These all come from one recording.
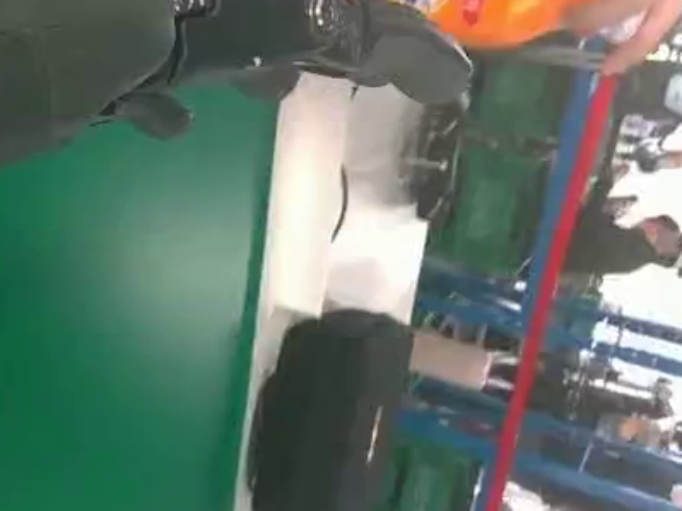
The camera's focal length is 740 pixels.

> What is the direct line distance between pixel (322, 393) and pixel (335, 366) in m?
0.035 m
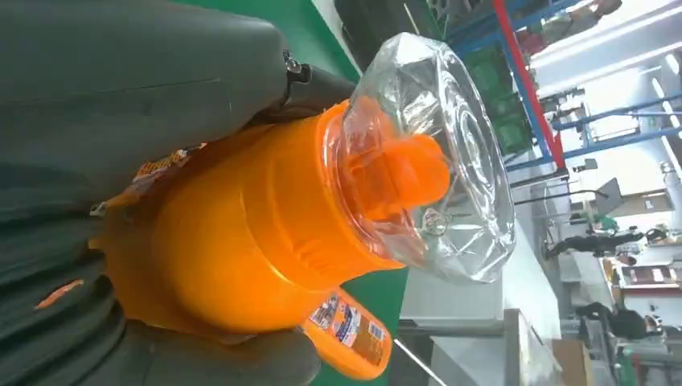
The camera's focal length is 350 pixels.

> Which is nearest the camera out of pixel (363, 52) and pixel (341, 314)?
pixel (341, 314)
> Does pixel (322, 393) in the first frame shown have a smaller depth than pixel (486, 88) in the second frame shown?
yes
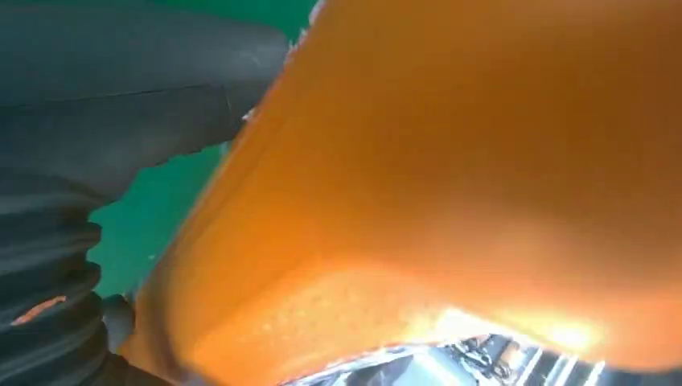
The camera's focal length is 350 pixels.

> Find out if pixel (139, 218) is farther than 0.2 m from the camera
yes
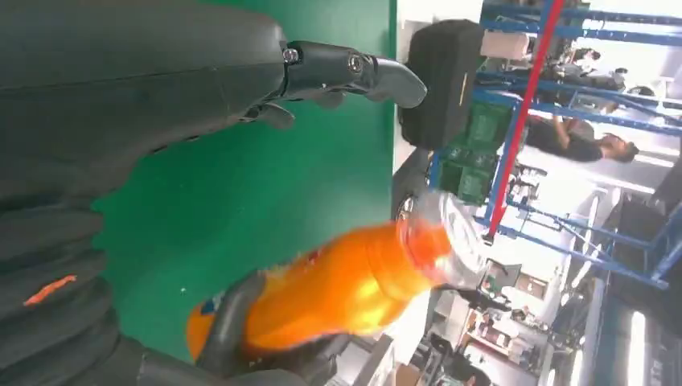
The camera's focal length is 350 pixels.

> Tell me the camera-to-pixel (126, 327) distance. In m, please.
0.368 m
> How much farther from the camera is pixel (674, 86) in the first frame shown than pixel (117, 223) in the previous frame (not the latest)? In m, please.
2.548 m
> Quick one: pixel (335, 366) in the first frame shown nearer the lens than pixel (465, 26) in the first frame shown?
no
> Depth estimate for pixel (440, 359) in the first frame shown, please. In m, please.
1.102 m
